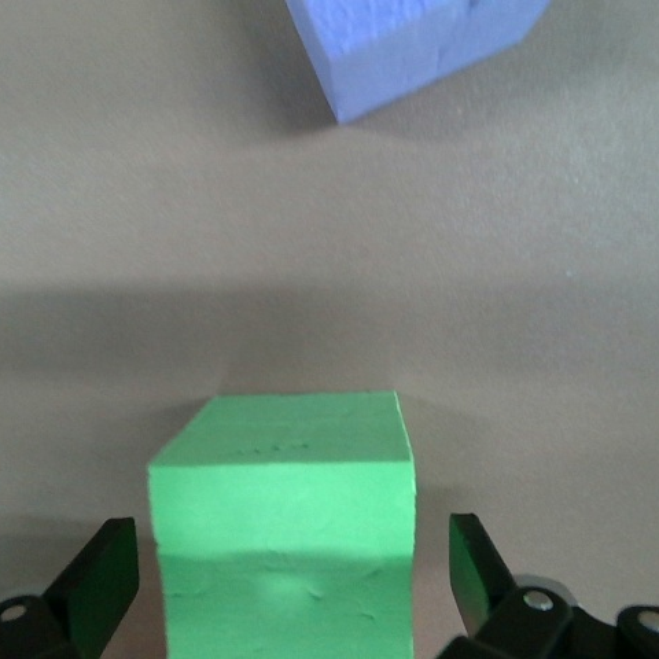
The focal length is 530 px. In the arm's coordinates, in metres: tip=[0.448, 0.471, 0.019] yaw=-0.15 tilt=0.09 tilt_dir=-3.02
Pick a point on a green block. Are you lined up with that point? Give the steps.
Green block: pixel (282, 536)
Going straight down, the gripper lands at: (293, 525)
Offset right in the image ≈ 0.004 m
Offset up in the image ≈ 0.019 m, ignoring height (the point only appears below the landing spot because of the viewpoint)
Image right, in the arm's axes = (cos(yaw), sin(yaw)) = (cos(-0.15), sin(-0.15)) = (0.989, -0.149)
Image up, in the arm's axes = (-sin(yaw), cos(yaw)) = (0.149, 0.989)
Move = offset right × image right + offset up × image up = 0.004 × (0.989, -0.149) + 0.019 × (0.149, 0.989) = (0.007, 0.018) m
Goal = tip + move = (0.448, 0.471) + (0.007, 0.018) = (0.455, 0.489) m
Length of the move = √(0.007² + 0.018²) = 0.019 m
Lined up (within 0.02 m)? 0.019 < 0.02, so yes
